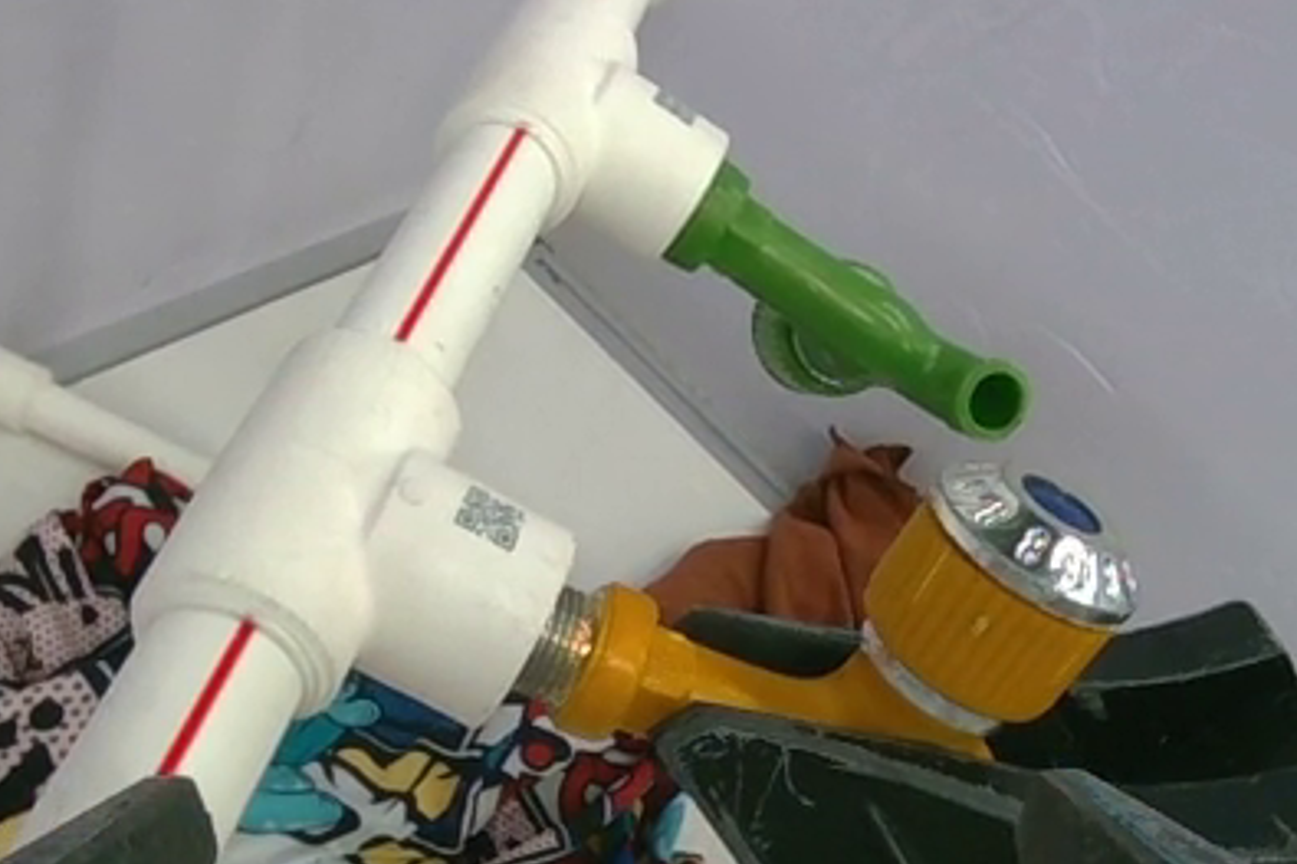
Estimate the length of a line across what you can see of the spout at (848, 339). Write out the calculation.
Actual size ~ 8.8 cm
Opposite edges: (688, 225), (988, 438)
Size in the image = sqrt((988 - 688)**2 + (438 - 225)**2) = 368 px
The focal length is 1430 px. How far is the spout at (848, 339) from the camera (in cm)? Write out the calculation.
Depth = focal length * actual size / size in the image = 1430 * 8.8 / 368 = 34.2 cm
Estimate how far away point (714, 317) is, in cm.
92.2
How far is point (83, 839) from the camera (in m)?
0.12
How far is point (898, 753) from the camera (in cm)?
23.7
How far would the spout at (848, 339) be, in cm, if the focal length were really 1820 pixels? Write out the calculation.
Depth = focal length * actual size / size in the image = 1820 * 8.8 / 368 = 43.5 cm
